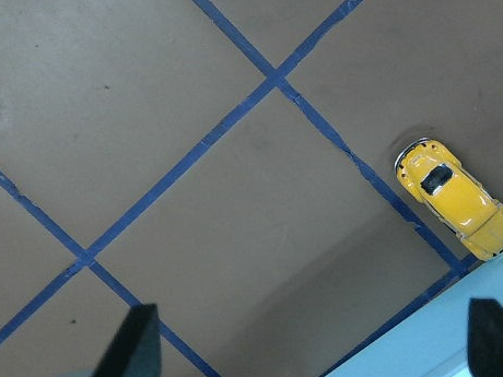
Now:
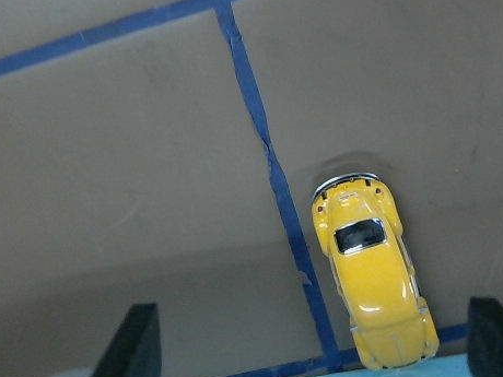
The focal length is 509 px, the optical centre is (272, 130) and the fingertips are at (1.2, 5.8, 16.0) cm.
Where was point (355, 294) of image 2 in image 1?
[452, 216]
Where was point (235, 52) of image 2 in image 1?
[301, 106]
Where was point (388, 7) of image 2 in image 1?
[382, 32]
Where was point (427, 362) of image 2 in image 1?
out of view
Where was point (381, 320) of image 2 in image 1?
[477, 224]
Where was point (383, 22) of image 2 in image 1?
[383, 43]
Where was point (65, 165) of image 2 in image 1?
[228, 229]
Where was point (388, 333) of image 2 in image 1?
[485, 230]
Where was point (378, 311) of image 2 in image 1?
[472, 220]
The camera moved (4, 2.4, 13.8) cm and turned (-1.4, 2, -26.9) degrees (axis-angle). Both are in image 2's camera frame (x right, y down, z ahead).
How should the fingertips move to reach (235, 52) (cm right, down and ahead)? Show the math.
Same point in image 1: (301, 106)
Lens distortion: small
With the camera's turn undone = (301, 106) rotated by (1.4, -2, 26.9) degrees = (294, 106)
Shift in x = 294 - 235 = 59 px
Pixels from centre = 294 - 272 = 22 px
Depth = (focal length · move right - pixels from centre · move ahead) / shift = (509 · 4 - 22 · 13.8) / 59 = (2036 - 303.6) / 59 = 1732.4 / 59 = 29.4 cm
Right of the camera = (x - centre x) · depth / focal length = (235 - 272) · 29.4 / 509 = -2.1 cm
Down from the camera = (y - centre y) · depth / focal length = (52 - 130) · 29.4 / 509 = -4.5 cm
From the fingertips = (right, down, depth) - fingertips = (-2.1, -4.5, 29.4) - (1.2, 5.8, 16.0) = (-3.3, -10.3, 13.4) cm
Between the fingers? no
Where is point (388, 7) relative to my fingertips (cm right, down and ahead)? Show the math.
Same point in image 1: (382, 32)
Lens distortion: small
With the camera's turn undone = (382, 32) rotated by (1.4, -2, 26.9) degrees = (400, 77)
Shift in y = 77 - 7 = 70 px
Pixels from centre = 77 - 130 = -53 px
Depth = (focal length · move down - pixels from centre · move ahead) / shift = (509 · 2.4 - (-53) · 13.8) / 70 = (1221.6 - (-731.4)) / 70 = 1953 / 70 = 27.9 cm
Right of the camera = (x - centre x) · depth / focal length = (388 - 272) · 27.9 / 509 = 6.4 cm
Down from the camera = (y - centre y) · depth / focal length = (7 - 130) · 27.9 / 509 = -6.7 cm
From the fingertips = (right, down, depth) - fingertips = (6.4, -6.7, 27.9) - (1.2, 5.8, 16.0) = (5.2, -12.5, 11.9) cm
Between the fingers? no
